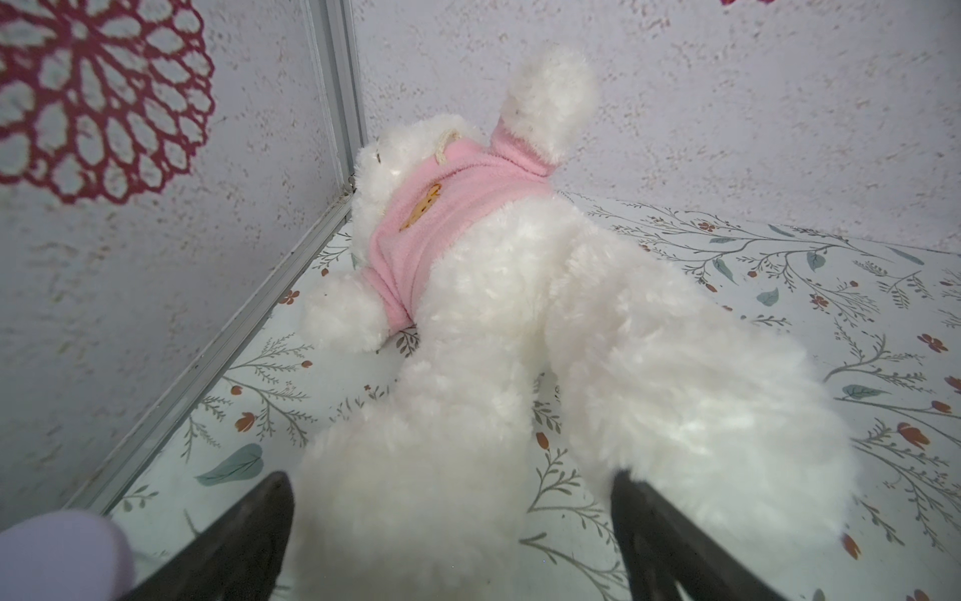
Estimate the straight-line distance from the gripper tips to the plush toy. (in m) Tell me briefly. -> Close to 0.067 m.
